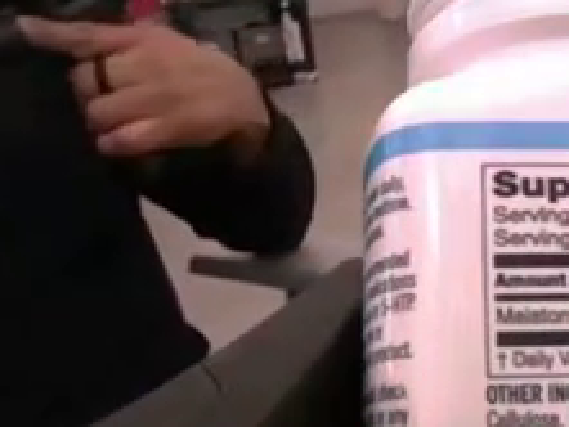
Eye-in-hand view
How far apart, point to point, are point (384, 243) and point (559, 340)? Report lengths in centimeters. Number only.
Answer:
2
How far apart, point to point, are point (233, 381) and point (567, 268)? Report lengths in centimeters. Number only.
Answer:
3
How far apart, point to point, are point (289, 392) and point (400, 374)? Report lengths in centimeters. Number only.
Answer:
1
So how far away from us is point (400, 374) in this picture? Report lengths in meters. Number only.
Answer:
0.08
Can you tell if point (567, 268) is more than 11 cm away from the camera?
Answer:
no
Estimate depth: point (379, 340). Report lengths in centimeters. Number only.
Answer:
8
